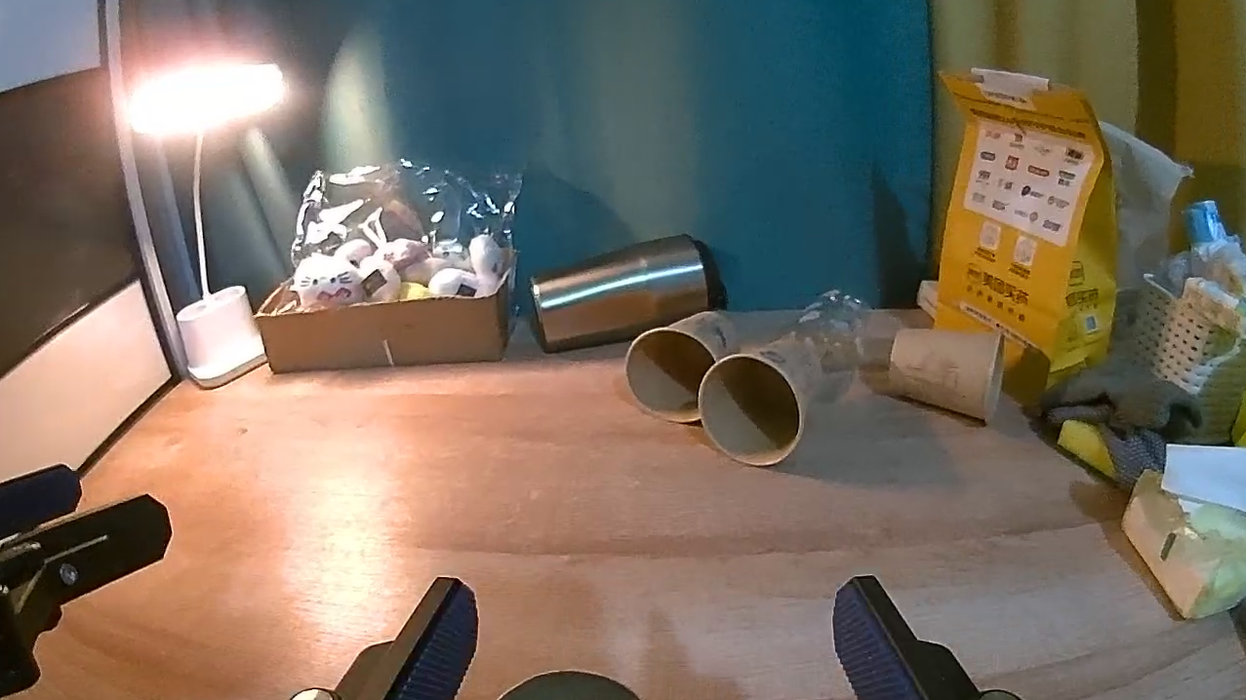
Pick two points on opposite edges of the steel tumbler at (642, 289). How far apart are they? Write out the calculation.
Actual size ~ 16.8 cm
Endpoints: (536, 322), (715, 267)
Size in the image = sqrt((715 - 536)**2 + (322 - 267)**2) = 187 px
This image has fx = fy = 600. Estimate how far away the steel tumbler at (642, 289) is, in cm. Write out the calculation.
Distance = focal length * actual size / size in the image = 600 * 16.8 / 187 = 53.9 cm
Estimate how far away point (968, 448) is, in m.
0.40
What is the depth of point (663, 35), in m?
0.47
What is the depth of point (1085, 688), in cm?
22.3
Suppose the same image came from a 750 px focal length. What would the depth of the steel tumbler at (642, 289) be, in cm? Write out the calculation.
Distance = focal length * actual size / size in the image = 750 * 16.8 / 187 = 67.4 cm
